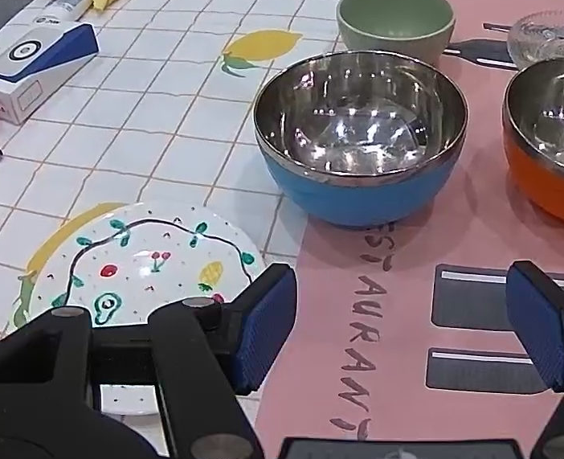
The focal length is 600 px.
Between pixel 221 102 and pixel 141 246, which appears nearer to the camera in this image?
pixel 141 246

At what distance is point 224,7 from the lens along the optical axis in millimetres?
579

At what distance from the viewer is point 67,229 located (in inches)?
15.55

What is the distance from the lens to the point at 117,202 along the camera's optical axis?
1.334 feet

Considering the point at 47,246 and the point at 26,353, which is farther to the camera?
the point at 47,246

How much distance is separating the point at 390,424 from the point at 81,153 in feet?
0.991

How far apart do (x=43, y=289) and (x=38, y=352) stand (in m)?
0.274

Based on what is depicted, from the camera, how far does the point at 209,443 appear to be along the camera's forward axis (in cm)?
6.9

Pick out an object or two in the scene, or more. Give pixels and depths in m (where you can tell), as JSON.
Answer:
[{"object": "blue steel bowl", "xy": [361, 135], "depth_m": 0.372}, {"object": "green bowl", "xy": [395, 22]}, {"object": "painted white plate", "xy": [141, 268], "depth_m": 0.362}, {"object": "pink runner", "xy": [398, 320], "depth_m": 0.329}]

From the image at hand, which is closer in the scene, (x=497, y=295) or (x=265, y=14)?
(x=497, y=295)

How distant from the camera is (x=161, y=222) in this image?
380mm

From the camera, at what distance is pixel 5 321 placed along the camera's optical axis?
348 millimetres

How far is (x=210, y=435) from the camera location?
7.0 centimetres

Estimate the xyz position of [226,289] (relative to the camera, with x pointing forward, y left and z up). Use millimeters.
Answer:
(345, 33, -35)

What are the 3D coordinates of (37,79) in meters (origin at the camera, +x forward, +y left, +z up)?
(0.479, 0.216, 0.119)

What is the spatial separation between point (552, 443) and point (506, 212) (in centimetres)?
33.1

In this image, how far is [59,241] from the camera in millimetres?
388

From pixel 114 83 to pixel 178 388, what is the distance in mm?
469
